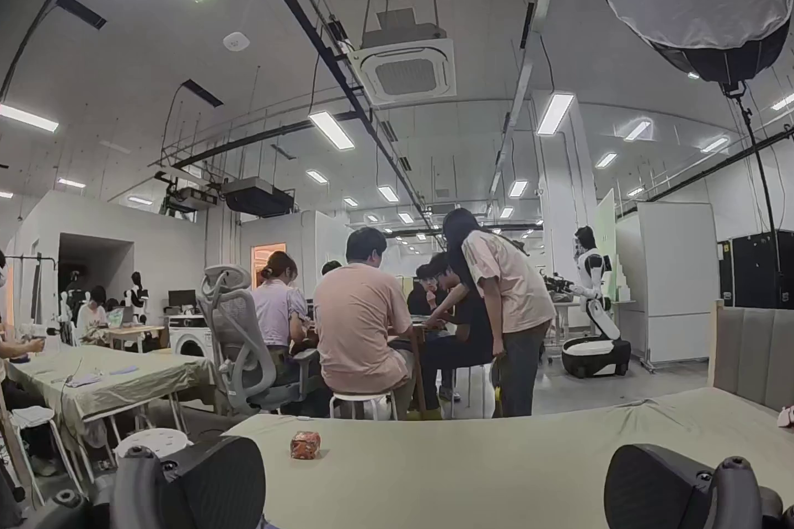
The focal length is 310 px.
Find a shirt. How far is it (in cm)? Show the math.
Pixel: (358, 301)
Edges: (356, 262), (371, 392)
Apparent size = sqrt((371 - 356)^2 + (392 - 262)^2) = 131 px
True size ≈ 64.8 cm
Distance from the camera = focal length * true size / apparent size = 310 * 64.8 / 131 = 153.3 cm
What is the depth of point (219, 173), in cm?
536.3
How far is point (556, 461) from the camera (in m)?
0.734
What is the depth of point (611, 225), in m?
3.335
